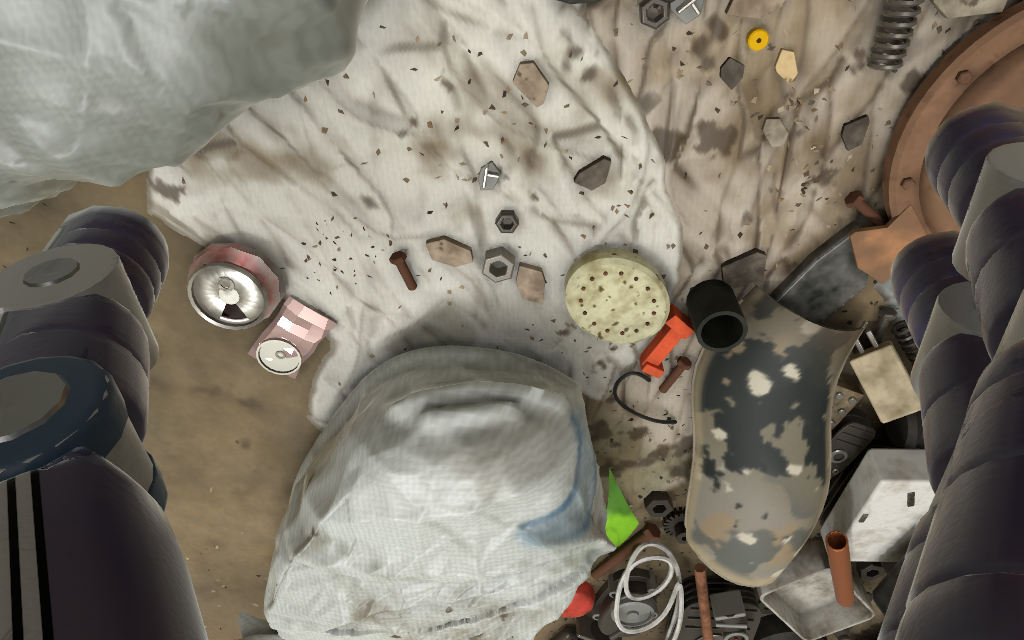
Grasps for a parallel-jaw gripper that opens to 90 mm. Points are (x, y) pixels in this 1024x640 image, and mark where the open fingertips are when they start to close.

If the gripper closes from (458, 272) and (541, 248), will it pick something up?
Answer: Yes

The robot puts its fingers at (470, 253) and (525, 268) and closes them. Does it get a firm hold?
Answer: Yes

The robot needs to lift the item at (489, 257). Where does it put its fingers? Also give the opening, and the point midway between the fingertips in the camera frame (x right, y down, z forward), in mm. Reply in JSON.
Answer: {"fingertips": [[468, 259], [530, 263]], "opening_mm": 43, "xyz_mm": [-9, -41, 494]}

